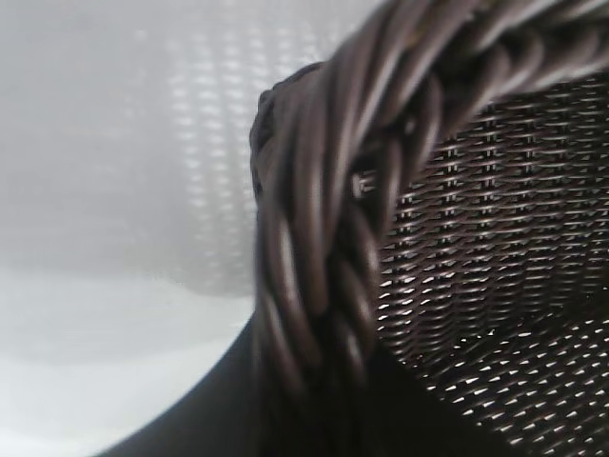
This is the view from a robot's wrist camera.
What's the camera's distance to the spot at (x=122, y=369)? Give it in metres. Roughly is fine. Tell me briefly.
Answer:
The depth is 0.23 m.
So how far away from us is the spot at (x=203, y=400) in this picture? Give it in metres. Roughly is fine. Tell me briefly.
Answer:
About 0.08 m from the camera.
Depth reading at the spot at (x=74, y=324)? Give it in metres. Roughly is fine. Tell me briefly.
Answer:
0.22 m.
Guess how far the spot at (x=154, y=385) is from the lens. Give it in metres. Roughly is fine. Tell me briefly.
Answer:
Somewhere near 0.24 m.
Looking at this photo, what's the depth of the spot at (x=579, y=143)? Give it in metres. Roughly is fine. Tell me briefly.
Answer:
Looks like 0.22 m.
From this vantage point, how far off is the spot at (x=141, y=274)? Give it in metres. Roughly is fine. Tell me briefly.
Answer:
0.23 m.
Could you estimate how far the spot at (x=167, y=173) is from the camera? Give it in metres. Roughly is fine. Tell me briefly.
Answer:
The depth is 0.22 m.
